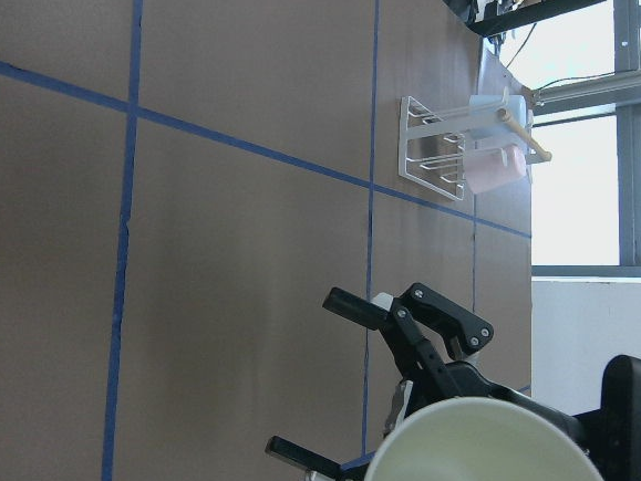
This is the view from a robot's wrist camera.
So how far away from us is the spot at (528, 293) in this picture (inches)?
53.8 inches
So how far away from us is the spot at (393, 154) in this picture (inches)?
32.4 inches
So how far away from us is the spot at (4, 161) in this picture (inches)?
15.0 inches
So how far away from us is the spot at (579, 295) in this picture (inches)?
92.5 inches
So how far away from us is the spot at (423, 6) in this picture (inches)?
36.3 inches
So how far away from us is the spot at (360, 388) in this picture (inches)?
28.8 inches
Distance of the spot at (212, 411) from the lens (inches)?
20.6 inches
